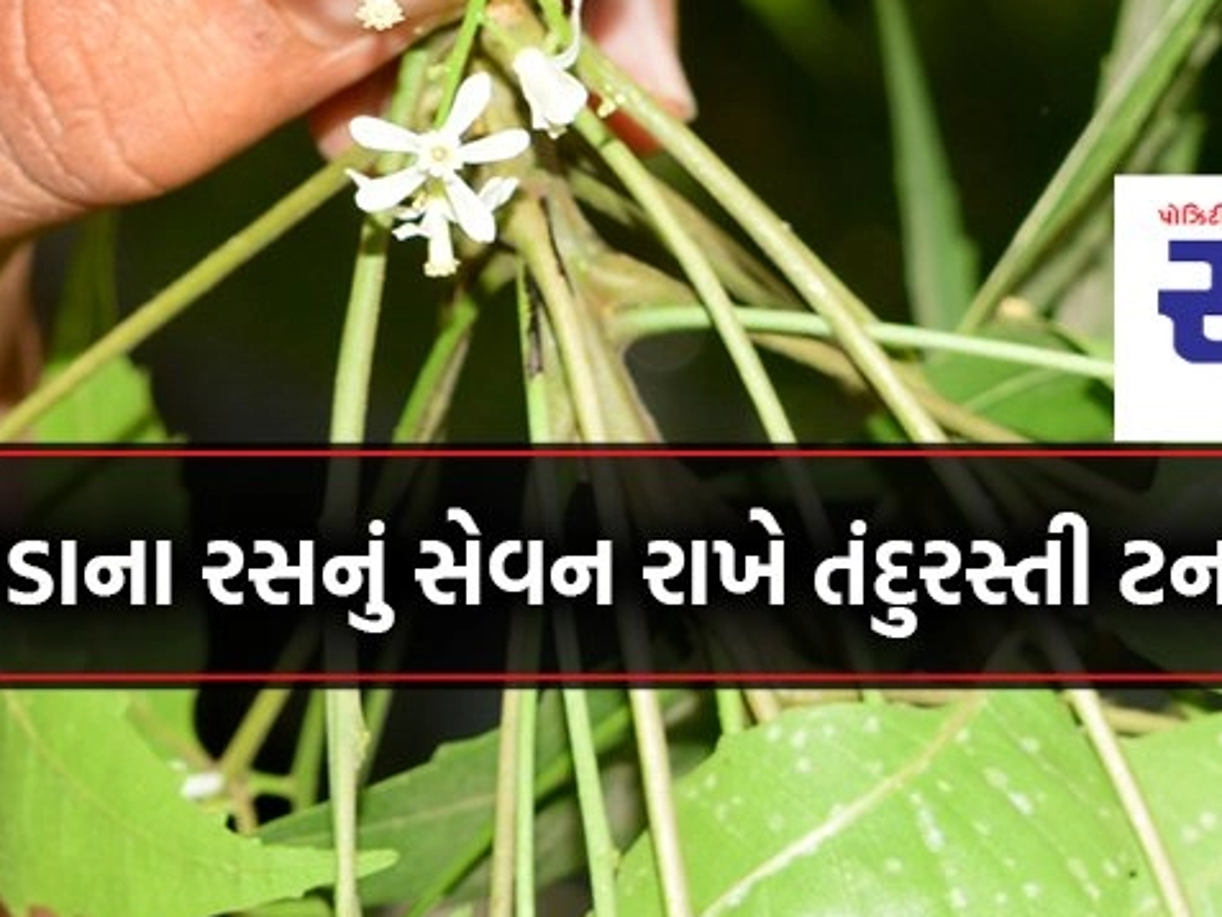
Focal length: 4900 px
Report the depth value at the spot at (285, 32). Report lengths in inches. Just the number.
14.9
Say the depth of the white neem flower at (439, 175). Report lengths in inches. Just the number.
14.0
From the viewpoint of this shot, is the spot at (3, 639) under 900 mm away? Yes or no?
Yes
